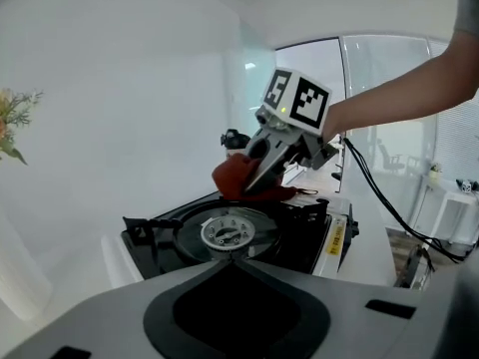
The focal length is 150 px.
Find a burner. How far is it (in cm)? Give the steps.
Position in the image: (227, 229)
Edges: (201, 233), (254, 233)
Span in pixels = 254 − 201 = 53 px
True span ≈ 6.7 cm
Depth = focal length × true span / span in pixels = 150 × 6.7 / 53 = 19.0 cm
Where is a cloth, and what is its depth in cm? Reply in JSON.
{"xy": [234, 177], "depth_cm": 22.6}
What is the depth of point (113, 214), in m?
0.738
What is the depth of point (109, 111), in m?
0.628
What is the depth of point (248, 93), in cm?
141.3
